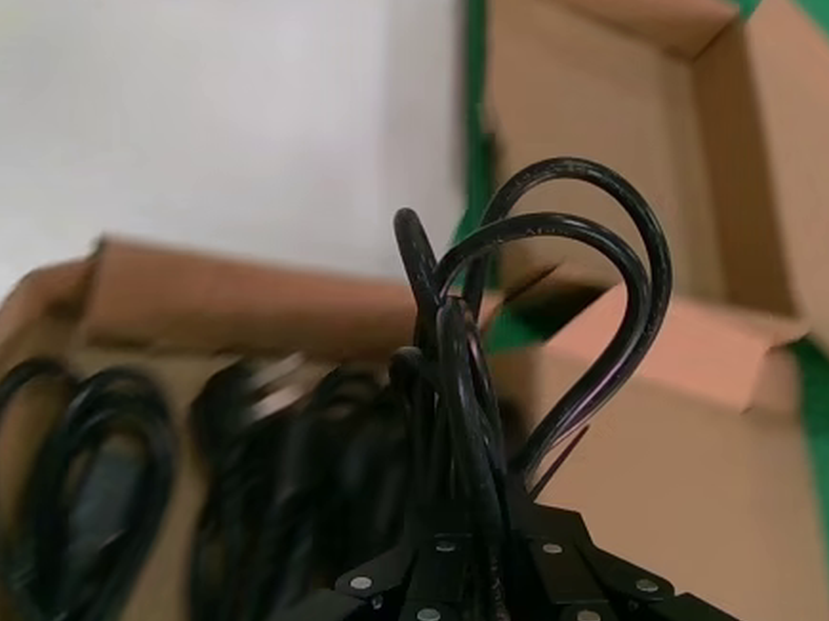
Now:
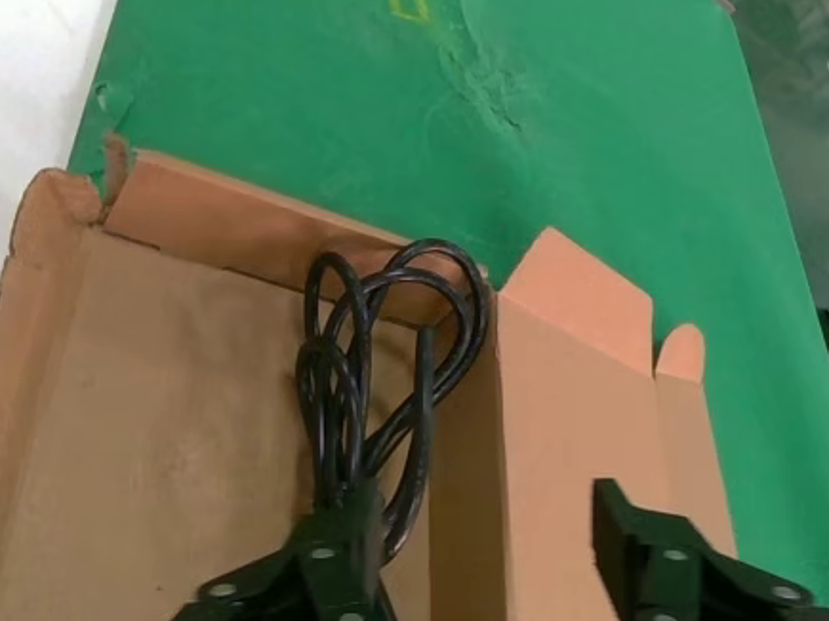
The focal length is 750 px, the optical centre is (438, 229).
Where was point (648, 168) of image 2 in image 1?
out of view
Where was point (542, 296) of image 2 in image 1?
[773, 32]
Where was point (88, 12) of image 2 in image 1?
out of view
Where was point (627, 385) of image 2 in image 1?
[828, 115]
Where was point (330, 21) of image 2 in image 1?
out of view
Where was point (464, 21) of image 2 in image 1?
out of view
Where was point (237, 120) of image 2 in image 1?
out of view
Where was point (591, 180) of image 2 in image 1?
out of view
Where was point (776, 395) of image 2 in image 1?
out of view
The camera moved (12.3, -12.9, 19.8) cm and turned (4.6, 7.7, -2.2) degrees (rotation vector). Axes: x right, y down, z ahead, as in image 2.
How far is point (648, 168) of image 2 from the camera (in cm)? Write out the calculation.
Same point in image 1: out of view, so can't triangulate
Depth by eye ≈ 59.5 cm
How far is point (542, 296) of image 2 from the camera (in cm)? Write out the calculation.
Same point in image 1: (773, 32)
Lens distortion: small
With the camera's turn undone = (773, 32) rotated by (-4.6, -7.7, 2.2) degrees = (660, 113)
Shift in y = 113 − 296 = -183 px
Pixels from centre = 113 − 229 = -116 px
Depth = (focal length × move down − pixels from centre × move ahead) ÷ shift = (750 × (-12.9) − (-116) × 19.8) ÷ (-183) = (-9675 − (-2296.8)) ÷ (-183) = -7378.2 ÷ (-183) = 40.3 cm
